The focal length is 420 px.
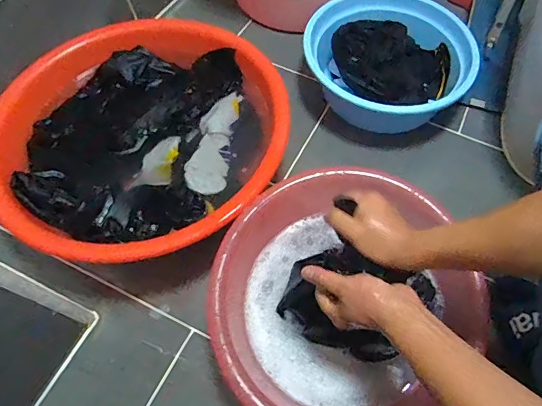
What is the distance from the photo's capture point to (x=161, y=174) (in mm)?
779

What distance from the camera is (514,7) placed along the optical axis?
887 mm

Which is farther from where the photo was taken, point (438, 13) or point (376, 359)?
point (438, 13)

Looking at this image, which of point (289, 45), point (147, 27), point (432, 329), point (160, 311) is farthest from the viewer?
point (289, 45)

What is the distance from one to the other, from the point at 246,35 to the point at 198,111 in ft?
1.312

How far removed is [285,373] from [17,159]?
0.557 meters

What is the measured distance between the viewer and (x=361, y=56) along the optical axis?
89.6 cm

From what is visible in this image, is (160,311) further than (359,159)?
No

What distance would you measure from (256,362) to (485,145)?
676 millimetres

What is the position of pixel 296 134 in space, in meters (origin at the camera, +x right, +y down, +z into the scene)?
(0.058, -0.154, 0.921)

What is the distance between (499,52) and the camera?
0.960 m

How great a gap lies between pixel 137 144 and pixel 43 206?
17.6 cm

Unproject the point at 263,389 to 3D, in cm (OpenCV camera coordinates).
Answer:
(-0.6, 26.6, 64.2)

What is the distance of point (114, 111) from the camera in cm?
84.1

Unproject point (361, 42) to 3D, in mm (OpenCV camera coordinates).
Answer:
(202, -362, 892)

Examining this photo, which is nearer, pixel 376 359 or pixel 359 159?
pixel 376 359

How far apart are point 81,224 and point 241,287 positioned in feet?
0.896

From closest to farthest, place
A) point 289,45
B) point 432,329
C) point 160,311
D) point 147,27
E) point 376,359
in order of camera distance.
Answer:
point 432,329, point 376,359, point 160,311, point 147,27, point 289,45

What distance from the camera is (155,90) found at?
33.76 inches

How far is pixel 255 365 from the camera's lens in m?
0.660

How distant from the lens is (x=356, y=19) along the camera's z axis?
38.13 inches

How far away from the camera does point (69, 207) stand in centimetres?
72.9

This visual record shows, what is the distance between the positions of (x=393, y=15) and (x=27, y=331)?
94.9cm
